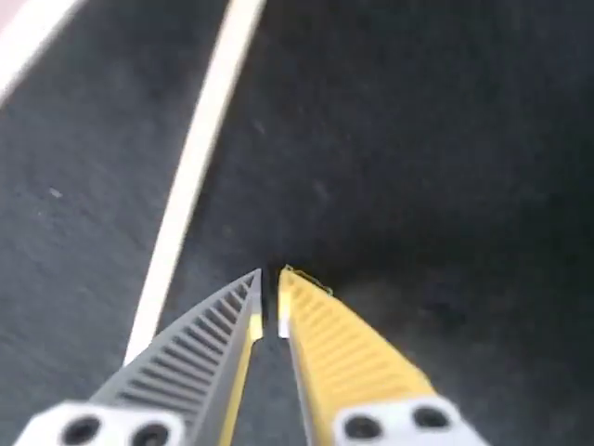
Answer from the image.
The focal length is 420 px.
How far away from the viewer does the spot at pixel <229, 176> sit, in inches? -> Depth: 4.6 inches.
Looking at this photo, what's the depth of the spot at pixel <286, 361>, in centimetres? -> Roughly 13.0 centimetres from the viewpoint.
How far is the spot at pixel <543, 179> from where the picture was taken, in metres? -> It's about 0.108 metres away.
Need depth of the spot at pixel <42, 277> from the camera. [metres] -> Around 0.133 metres.
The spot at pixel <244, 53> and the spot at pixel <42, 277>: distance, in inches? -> About 3.7 inches.
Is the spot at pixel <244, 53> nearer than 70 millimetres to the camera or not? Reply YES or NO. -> NO
